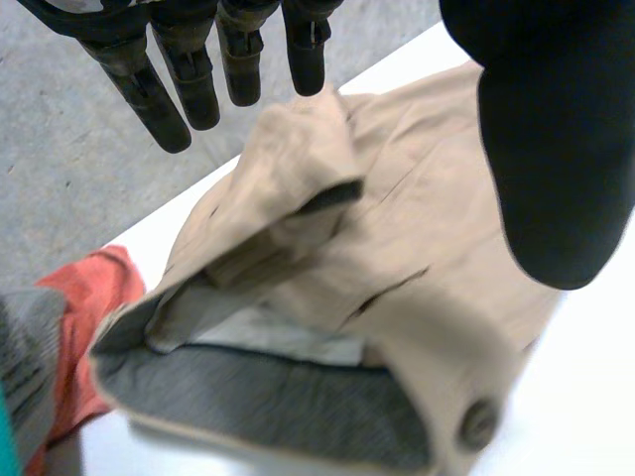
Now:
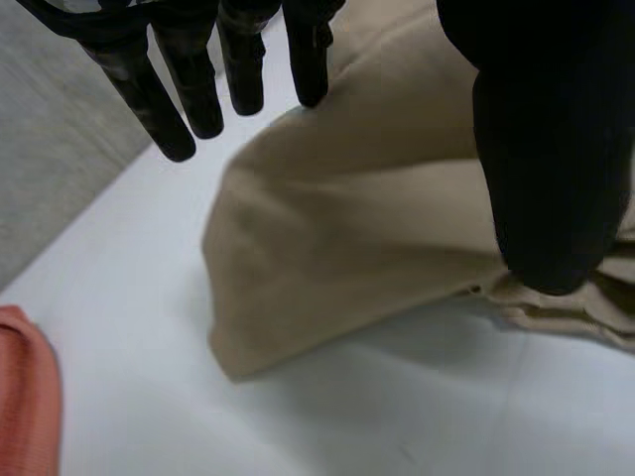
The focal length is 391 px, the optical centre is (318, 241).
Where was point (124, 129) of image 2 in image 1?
[225, 136]
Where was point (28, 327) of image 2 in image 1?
[130, 264]
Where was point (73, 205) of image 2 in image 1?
[174, 188]
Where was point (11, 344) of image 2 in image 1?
[117, 272]
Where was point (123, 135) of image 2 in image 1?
[223, 140]
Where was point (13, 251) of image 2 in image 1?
[123, 213]
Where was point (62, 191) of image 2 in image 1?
[168, 175]
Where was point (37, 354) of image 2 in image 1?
[132, 283]
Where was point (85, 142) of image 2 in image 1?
[195, 141]
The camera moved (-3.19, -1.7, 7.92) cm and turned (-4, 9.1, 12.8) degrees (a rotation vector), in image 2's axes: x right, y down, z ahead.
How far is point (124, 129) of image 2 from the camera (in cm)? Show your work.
Match in image 1: (225, 136)
Lens distortion: small
Without the rotation = (225, 136) rotated by (4, -9.1, -12.8) degrees = (128, 132)
Shift in x = 128 - 124 = 4 px, too small to triangulate
Estimated depth ~ 53.4 cm
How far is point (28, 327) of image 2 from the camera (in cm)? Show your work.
Match in image 1: (130, 264)
Lens distortion: small
Without the rotation = (130, 264) rotated by (4, -9.1, -12.8) degrees = (56, 290)
Shift in y = 290 - 327 = -37 px
Pixels from centre = 290 - 241 = 49 px
Depth = (focal length * move down - pixels from centre * move ahead) / shift = (391 * (-1.7) - 49 * 7.92) / (-37) = (-664.7 - 388.08) / (-37) = -1052.78 / (-37) = 28.5 cm
